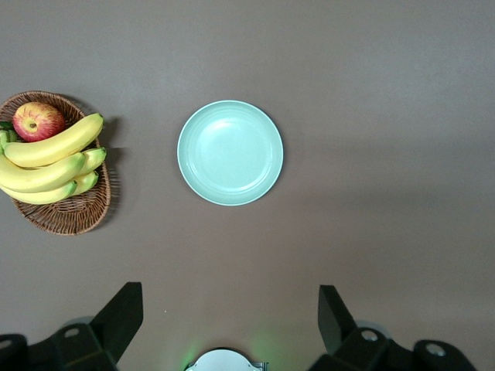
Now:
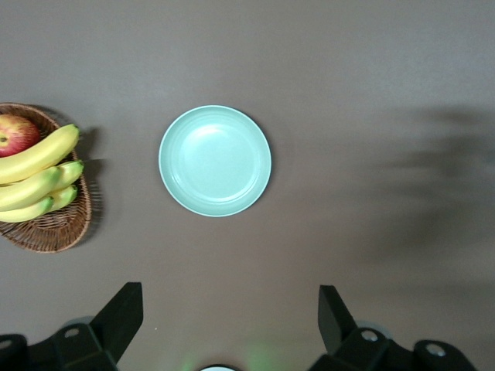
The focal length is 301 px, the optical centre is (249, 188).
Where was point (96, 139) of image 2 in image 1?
[117, 128]
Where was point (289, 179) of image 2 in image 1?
[299, 173]
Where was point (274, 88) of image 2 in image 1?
[289, 86]
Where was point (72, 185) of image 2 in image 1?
[94, 171]
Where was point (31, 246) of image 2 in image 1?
[51, 229]
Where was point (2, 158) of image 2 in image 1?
[31, 142]
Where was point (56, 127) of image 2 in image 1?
[81, 115]
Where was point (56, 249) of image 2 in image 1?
[75, 232]
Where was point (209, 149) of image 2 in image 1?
[225, 142]
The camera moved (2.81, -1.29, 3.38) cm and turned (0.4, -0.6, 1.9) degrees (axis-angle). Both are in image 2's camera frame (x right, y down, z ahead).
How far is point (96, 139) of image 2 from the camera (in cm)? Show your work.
Match in image 1: (117, 128)
Lens distortion: small
Corrected for the turn = (117, 128) rotated by (-0.4, 0.6, -1.9) degrees = (119, 135)
Shift in x = 119 - 96 = 23 px
Pixels from centre = 119 - 249 = -130 px
Depth = (focal length * move right - pixels from centre * move ahead) / shift = (301 * 2.81 - (-130) * 3.38) / 23 = (845.81 - (-439.4)) / 23 = 1285.21 / 23 = 55.9 cm
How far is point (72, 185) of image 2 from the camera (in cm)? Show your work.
Match in image 1: (94, 171)
Lens distortion: small
Corrected for the turn = (94, 171) rotated by (-0.4, 0.6, -1.9) degrees = (98, 178)
Shift in x = 98 - 72 = 26 px
Pixels from centre = 98 - 249 = -151 px
Depth = (focal length * move right - pixels from centre * move ahead) / shift = (301 * 2.81 - (-151) * 3.38) / 26 = (845.81 - (-510.38)) / 26 = 1356.19 / 26 = 52.2 cm
